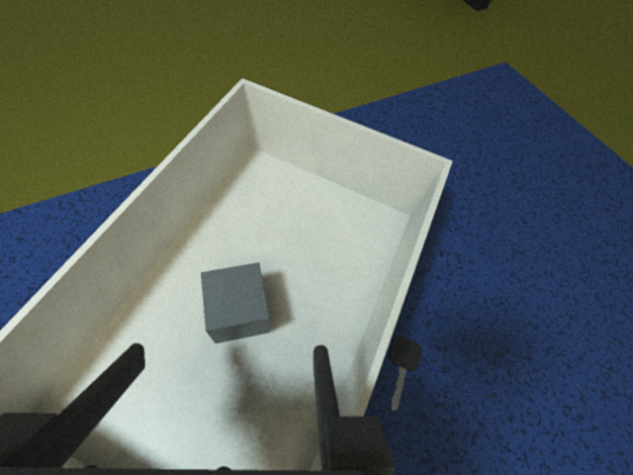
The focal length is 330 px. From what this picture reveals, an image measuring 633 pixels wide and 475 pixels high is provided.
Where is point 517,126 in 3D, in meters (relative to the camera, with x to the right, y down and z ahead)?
(0.260, -0.144, 0.445)

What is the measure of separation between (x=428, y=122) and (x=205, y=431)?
0.414 m

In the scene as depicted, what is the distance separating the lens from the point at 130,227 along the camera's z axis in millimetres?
239

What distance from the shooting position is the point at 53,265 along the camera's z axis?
11.18 inches

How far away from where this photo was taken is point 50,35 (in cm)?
163.0

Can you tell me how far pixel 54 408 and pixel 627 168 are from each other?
0.639 m

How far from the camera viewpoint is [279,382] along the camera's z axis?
259 millimetres

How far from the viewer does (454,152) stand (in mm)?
409

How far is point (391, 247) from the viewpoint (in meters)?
0.330

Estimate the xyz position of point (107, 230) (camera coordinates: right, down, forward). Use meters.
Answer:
(-0.143, -0.005, 0.218)

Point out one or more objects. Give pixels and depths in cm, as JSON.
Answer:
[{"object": "cube", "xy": [234, 303], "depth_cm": 23.9}, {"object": "key", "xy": [404, 363], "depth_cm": 27.8}, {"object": "bin", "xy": [146, 290], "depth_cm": 28.1}]

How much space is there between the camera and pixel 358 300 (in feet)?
0.983

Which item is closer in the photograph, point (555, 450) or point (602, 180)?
point (555, 450)

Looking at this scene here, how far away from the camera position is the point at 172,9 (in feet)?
6.069

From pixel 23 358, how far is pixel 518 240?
43.0 cm

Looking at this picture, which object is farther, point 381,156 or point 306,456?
point 381,156

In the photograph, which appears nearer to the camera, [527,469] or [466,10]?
[527,469]

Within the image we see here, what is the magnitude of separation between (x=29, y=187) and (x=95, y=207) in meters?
1.241
